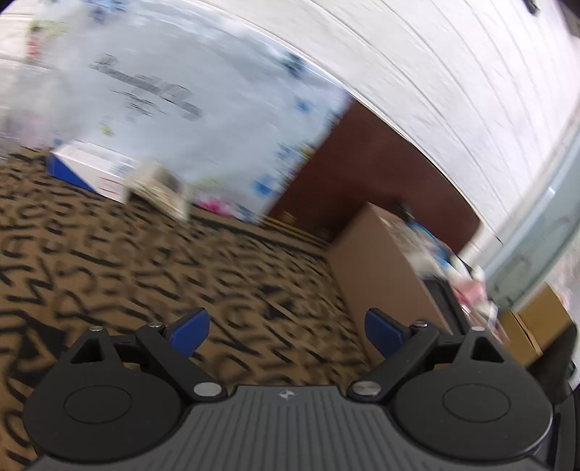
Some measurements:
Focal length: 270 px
point (316, 413) observed depth	5.1 cm
point (166, 316) camera distance	20.9 cm
farther from camera (point (222, 346) vs point (249, 318))	point (249, 318)
point (138, 161) camera distance	30.2 cm
point (421, 423) or point (269, 248) nearer camera	point (421, 423)
